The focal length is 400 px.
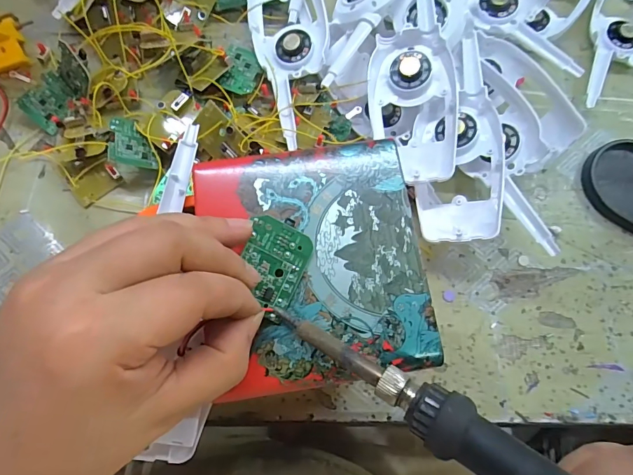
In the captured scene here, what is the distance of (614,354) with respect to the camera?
0.897ft

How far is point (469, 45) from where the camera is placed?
11.72 inches

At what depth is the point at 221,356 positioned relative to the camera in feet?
0.50

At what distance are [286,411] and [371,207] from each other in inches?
5.73

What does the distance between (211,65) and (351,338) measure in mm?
239

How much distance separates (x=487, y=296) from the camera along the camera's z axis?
0.931 ft

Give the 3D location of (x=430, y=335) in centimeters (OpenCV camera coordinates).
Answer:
(5.2, 4.5, 18.5)

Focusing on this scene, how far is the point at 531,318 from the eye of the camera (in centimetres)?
27.9

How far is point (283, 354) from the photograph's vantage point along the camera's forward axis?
0.596ft

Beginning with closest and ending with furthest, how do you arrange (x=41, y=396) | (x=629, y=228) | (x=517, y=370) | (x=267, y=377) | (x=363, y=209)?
1. (x=41, y=396)
2. (x=267, y=377)
3. (x=363, y=209)
4. (x=517, y=370)
5. (x=629, y=228)

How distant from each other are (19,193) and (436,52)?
0.32 m

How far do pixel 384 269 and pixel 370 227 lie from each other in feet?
0.07

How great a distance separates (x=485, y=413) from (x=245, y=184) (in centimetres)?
20.9

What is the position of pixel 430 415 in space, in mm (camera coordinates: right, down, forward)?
(39, 61, 139)

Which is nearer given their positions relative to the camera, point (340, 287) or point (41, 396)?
point (41, 396)

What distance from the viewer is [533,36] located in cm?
30.3

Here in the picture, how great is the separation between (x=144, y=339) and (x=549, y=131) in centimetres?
29.9

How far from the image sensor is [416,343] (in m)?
0.18

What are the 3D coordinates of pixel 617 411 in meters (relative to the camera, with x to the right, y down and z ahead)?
(0.196, 0.113, 0.263)

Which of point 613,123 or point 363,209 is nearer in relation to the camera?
point 363,209

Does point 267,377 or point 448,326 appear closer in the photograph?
point 267,377

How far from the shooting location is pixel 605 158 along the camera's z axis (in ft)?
1.03

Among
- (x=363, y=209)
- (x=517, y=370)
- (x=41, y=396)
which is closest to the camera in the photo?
(x=41, y=396)
